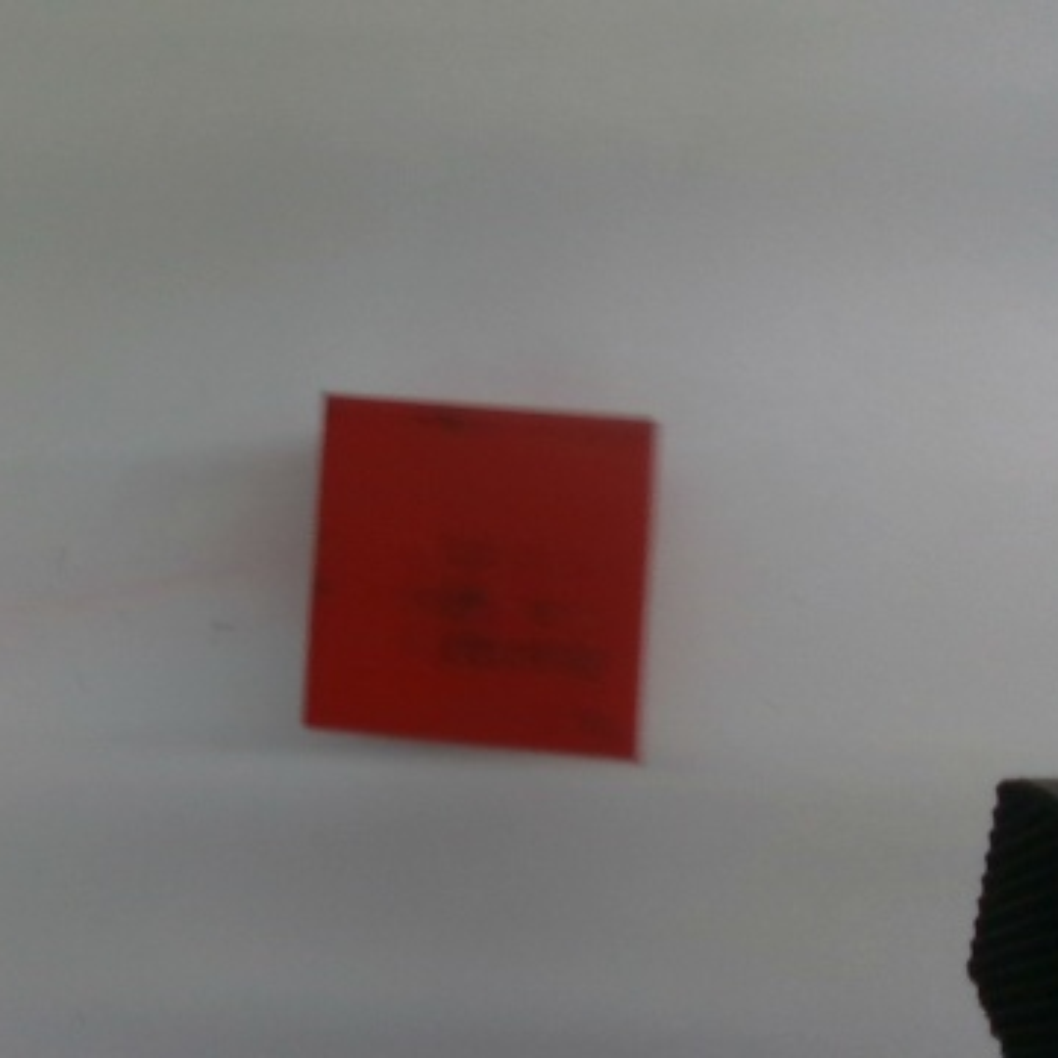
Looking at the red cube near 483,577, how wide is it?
Maybe 4.9 centimeters.
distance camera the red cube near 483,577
Depth: 19.6 centimeters.
